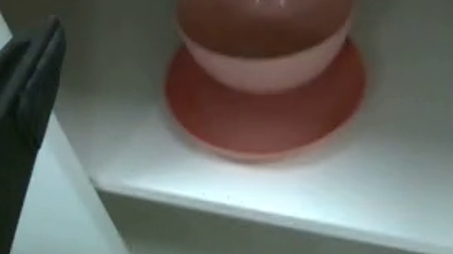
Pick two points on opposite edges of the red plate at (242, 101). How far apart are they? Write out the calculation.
Real span ≈ 15.2 cm
Opposite edges: (168, 105), (362, 97)
Span in pixels = √((362 - 168)² + (105 - 97)²) = 194 px
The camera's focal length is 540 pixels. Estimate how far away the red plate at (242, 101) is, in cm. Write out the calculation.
Distance from the camera = focal length · real span / span in pixels = 540 · 15.2 / 194 = 42.3 cm
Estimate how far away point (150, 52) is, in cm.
49.7
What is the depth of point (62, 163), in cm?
37.7
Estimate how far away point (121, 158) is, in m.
0.42
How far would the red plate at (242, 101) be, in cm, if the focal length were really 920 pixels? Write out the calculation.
Distance from the camera = focal length · real span / span in pixels = 920 · 15.2 / 194 = 72.1 cm
